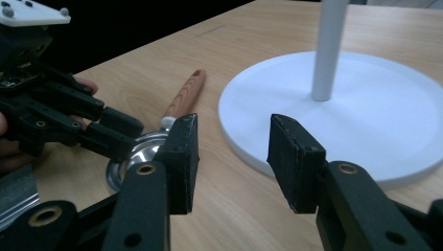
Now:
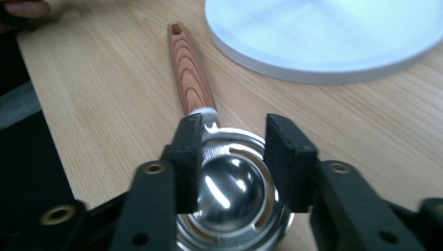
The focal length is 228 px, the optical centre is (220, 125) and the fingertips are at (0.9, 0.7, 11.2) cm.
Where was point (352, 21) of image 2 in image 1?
[362, 124]
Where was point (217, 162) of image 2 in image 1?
out of view
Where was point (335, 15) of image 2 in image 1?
[344, 117]
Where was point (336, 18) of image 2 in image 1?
[346, 120]
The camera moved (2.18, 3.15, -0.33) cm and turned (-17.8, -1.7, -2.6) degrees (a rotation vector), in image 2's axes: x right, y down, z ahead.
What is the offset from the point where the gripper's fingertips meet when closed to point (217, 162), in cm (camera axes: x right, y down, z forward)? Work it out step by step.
Match in image 1: out of view, so can't triangulate
Estimated depth ≈ 10.9 cm
Right of the camera = (x - centre x) * depth / focal length = (217 - 220) * 10.9 / 228 = -0.1 cm
Down from the camera = (y - centre y) * depth / focal length = (162 - 125) * 10.9 / 228 = 1.8 cm
Offset = (right, down, depth) - fingertips = (-0.1, 1.8, 10.9) - (0.9, 0.7, 11.2) = (-1.0, 1.1, -0.3) cm
If I closed now, would that point be between the fingertips? yes
